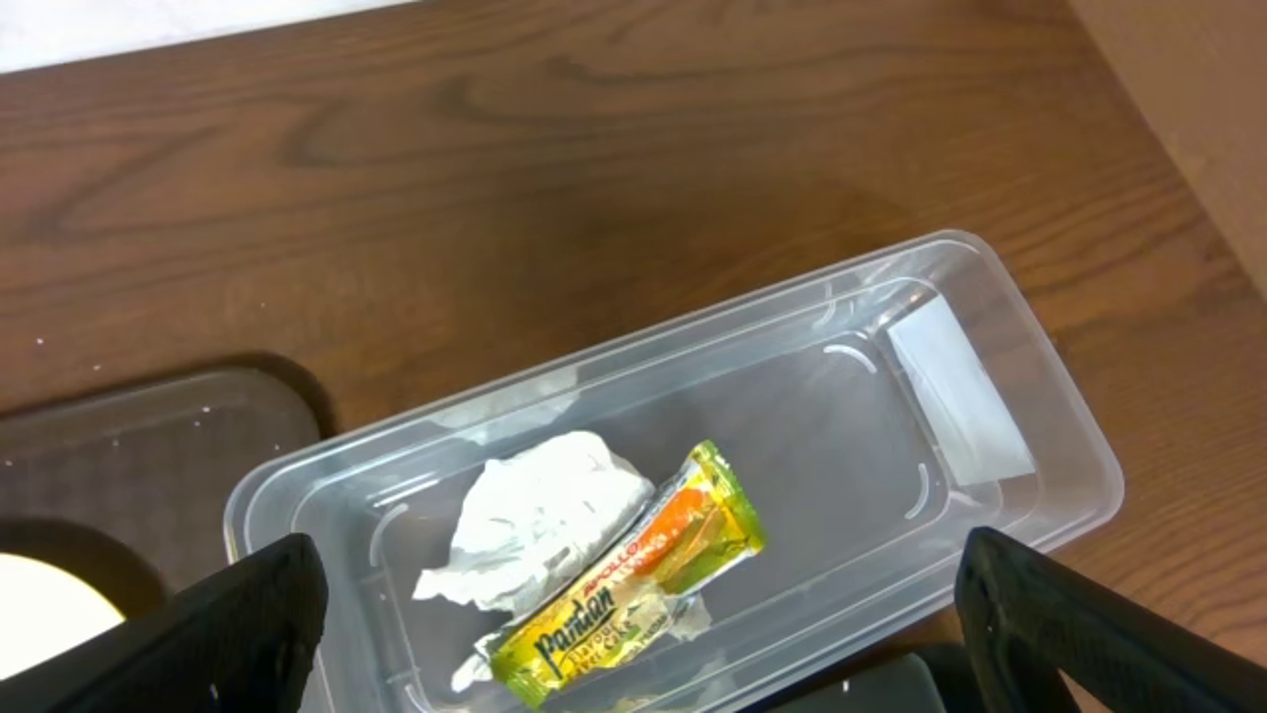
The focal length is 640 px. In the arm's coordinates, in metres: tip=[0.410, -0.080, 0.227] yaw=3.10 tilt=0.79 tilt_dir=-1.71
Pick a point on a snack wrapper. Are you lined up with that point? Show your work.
Snack wrapper: at (697, 533)
Where the gripper would land, going straight down: (584, 590)
Offset right in the image ≈ 0.049 m
Offset up in the image ≈ 0.024 m
Image right, in the arm's axes = (cos(yaw), sin(yaw)) = (cos(3.10), sin(3.10)) = (-0.999, 0.042)
Image up, in the arm's axes = (-sin(yaw), cos(yaw)) = (-0.042, -0.999)
Move = offset right · image right + offset up · image up = 0.049 · (-0.999, 0.042) + 0.024 · (-0.042, -0.999) = (-0.050, -0.022) m
New position = tip + move = (0.410, -0.080) + (-0.050, -0.022) = (0.360, -0.102) m
Length of the move = √((-0.050)² + (-0.022)²) = 0.055 m
Lined up (within 0.02 m)? 0.055 ≥ 0.02, so no
